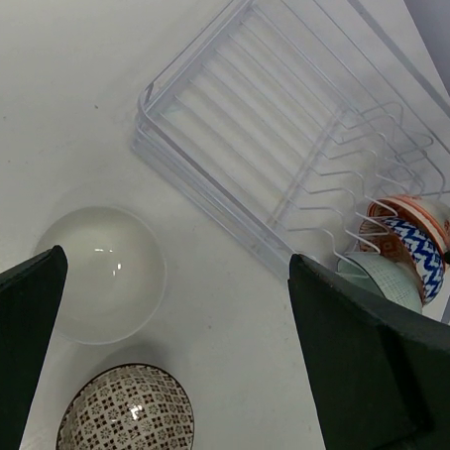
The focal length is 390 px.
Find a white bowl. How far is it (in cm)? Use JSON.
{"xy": [117, 271], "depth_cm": 38.1}
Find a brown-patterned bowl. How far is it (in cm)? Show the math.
Position in the image: (132, 407)
Opposite edges: (68, 406), (190, 406)
Size in pixels = 190 − 68 = 122 px
Actual size ≈ 10.5 cm
Distance = focal length × actual size ÷ size in pixels = 390 × 10.5 ÷ 122 = 33.6 cm
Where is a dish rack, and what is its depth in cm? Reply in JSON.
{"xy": [286, 120], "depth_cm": 52.3}
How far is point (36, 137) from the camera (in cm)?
39.0
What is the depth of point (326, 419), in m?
0.106
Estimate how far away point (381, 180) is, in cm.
57.5
